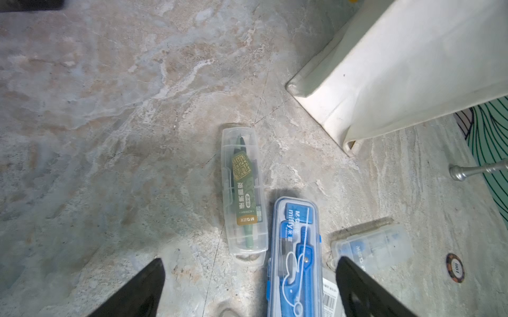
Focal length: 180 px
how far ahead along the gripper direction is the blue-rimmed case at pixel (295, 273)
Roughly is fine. That'd be 5 cm.
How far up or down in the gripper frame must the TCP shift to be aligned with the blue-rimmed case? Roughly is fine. Moving 8 cm down aligns it.
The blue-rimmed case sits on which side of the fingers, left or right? Right!
